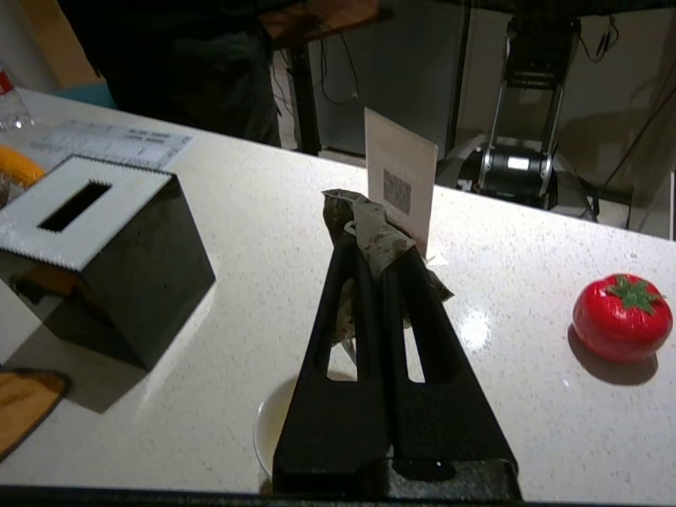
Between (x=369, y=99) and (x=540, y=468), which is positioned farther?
(x=369, y=99)

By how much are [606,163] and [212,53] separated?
1453 mm

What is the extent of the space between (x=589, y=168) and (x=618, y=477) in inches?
62.59

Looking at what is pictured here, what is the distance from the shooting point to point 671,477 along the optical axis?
13.95 inches

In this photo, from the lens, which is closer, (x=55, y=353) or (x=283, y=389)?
(x=283, y=389)

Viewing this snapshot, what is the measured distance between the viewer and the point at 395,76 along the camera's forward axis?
5.528 feet

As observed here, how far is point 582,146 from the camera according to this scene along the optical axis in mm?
1646

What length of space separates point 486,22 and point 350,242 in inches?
64.76

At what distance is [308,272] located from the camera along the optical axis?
0.537m

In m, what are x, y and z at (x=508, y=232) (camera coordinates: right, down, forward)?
(0.207, -0.025, 0.554)

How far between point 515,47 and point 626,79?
51.1 cm

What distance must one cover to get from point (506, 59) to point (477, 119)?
0.531 meters

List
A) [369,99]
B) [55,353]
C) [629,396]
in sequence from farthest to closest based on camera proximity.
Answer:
[369,99] > [55,353] > [629,396]

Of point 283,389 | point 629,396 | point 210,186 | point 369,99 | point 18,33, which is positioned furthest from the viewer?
point 18,33

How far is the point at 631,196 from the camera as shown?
162.3 centimetres

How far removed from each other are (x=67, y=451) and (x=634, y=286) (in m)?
0.532

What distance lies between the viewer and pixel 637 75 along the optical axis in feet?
4.667

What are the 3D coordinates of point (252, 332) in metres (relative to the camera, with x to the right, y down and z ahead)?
(-0.091, 0.085, 0.482)

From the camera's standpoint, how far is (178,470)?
388mm

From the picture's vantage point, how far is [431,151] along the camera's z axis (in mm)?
425

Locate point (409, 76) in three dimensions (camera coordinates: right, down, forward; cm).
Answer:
(25.9, -64.5, 166.1)

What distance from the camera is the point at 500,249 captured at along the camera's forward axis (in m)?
0.537

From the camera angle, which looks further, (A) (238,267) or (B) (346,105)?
(B) (346,105)
